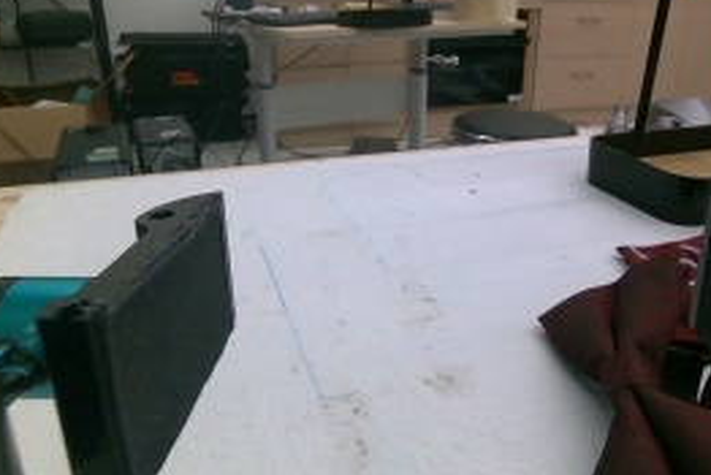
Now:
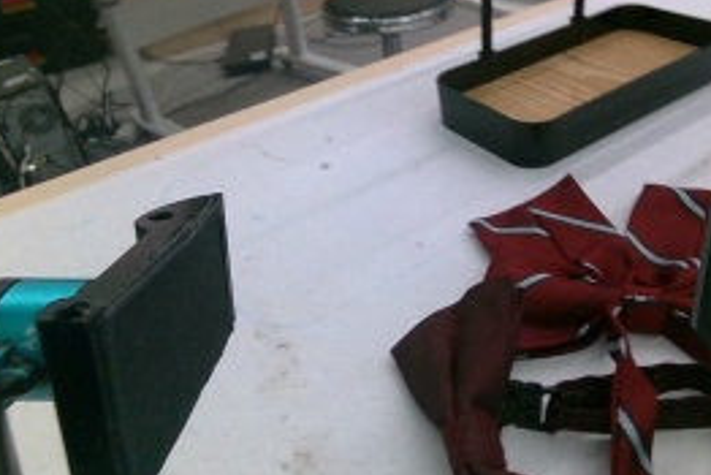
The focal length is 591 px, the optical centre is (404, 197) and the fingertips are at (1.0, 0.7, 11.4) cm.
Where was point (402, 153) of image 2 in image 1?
[548, 195]
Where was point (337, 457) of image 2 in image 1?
[480, 386]
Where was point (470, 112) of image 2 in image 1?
[621, 167]
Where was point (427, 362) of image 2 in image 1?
[582, 318]
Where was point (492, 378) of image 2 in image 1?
[658, 329]
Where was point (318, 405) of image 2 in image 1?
[462, 347]
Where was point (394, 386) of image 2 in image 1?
[539, 347]
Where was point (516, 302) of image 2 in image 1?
[684, 276]
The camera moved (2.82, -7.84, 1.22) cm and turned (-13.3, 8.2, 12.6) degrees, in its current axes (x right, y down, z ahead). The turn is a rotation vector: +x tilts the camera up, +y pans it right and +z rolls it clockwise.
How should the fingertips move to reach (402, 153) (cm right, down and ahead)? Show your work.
In image 1: (548, 195)
Lens distortion: small
With the camera's turn undone = (548, 195) rotated by (13.3, -8.2, -12.6) degrees = (445, 35)
Shift in y = 35 - 153 = -118 px
Pixels from centre = 35 - 197 = -162 px
Depth = (focal length · move down - pixels from centre · move ahead) / shift = (591 · (-7.84) - (-162) · 1.22) / (-118) = (-4633.44 - (-197.64)) / (-118) = -4435.8 / (-118) = 37.6 cm
Right of the camera = (x - centre x) · depth / focal length = (402 - 404) · 37.6 / 591 = -0.1 cm
Down from the camera = (y - centre y) · depth / focal length = (153 - 197) · 37.6 / 591 = -2.8 cm
From the fingertips = (right, down, depth) - fingertips = (-0.1, -2.8, 37.6) - (1.0, 0.7, 11.4) = (-1.1, -3.5, 26.2) cm
Between the fingers? no
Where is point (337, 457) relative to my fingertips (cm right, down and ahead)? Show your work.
In image 1: (480, 386)
Lens distortion: small
With the camera's turn undone = (480, 386) rotated by (13.3, -8.2, -12.6) degrees = (417, 232)
Shift in y = 232 - 457 = -225 px
Pixels from centre = 232 - 197 = 35 px
Depth = (focal length · move down - pixels from centre · move ahead) / shift = (591 · (-7.84) - 35 · 1.22) / (-225) = (-4633.44 - 42.7) / (-225) = -4676.14 / (-225) = 20.8 cm
Right of the camera = (x - centre x) · depth / focal length = (337 - 404) · 20.8 / 591 = -2.4 cm
Down from the camera = (y - centre y) · depth / focal length = (457 - 197) · 20.8 / 591 = 9.2 cm
From the fingertips = (right, down, depth) - fingertips = (-2.4, 9.2, 20.8) - (1.0, 0.7, 11.4) = (-3.4, 8.5, 9.4) cm
Between the fingers? no
